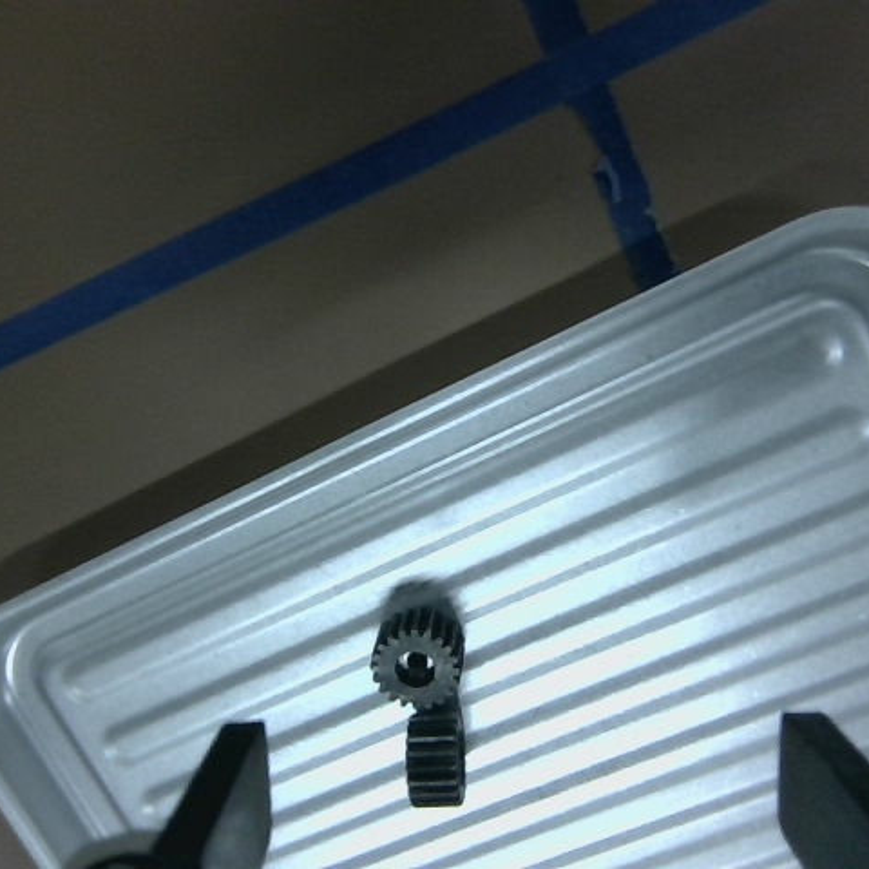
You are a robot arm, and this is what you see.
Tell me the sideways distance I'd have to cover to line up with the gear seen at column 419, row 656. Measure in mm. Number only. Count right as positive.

-21

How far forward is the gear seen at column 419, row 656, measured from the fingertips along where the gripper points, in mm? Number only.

39

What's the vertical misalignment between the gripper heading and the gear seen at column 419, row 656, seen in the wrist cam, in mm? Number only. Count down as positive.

-1

